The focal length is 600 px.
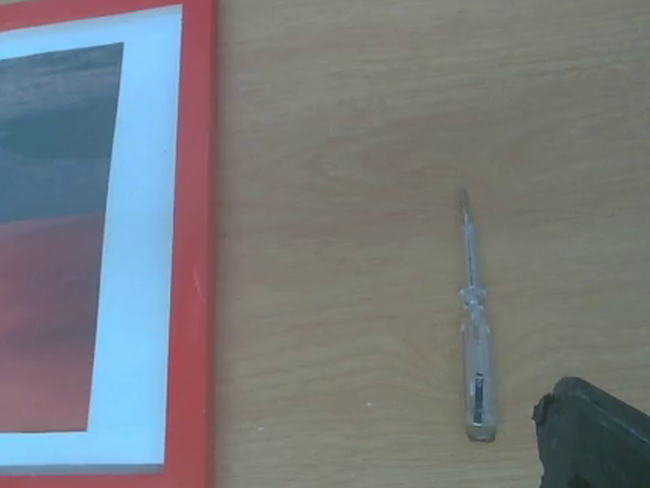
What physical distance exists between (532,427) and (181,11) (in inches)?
12.93

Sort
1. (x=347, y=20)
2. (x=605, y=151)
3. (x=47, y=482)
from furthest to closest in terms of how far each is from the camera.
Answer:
(x=347, y=20) > (x=605, y=151) > (x=47, y=482)

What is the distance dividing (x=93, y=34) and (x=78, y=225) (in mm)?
146

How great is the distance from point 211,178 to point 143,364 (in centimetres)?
11.3

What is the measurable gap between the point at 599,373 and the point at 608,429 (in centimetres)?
24.9

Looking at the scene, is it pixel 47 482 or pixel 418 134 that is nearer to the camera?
pixel 47 482

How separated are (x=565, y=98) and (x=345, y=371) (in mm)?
202

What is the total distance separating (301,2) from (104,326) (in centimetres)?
24.6

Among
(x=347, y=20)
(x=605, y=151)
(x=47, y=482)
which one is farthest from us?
(x=347, y=20)

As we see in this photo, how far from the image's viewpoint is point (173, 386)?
30.9cm

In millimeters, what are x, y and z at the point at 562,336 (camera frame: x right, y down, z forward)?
(117, 45, 315)

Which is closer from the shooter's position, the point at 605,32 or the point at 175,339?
the point at 175,339

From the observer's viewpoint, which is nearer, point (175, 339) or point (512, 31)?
point (175, 339)

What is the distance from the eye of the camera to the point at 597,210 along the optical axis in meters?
0.334

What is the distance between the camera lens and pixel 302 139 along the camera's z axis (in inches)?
14.26

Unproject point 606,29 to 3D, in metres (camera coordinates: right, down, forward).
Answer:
(0.169, -0.129, 0.367)

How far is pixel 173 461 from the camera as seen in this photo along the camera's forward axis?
29.6cm

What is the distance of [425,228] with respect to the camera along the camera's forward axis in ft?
1.109

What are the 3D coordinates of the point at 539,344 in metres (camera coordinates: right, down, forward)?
(0.106, 0.049, 0.315)

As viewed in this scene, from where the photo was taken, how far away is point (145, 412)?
0.311 meters

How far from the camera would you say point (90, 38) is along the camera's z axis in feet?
1.302

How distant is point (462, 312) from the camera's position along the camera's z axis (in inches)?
12.69

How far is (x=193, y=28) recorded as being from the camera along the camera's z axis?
15.16 inches
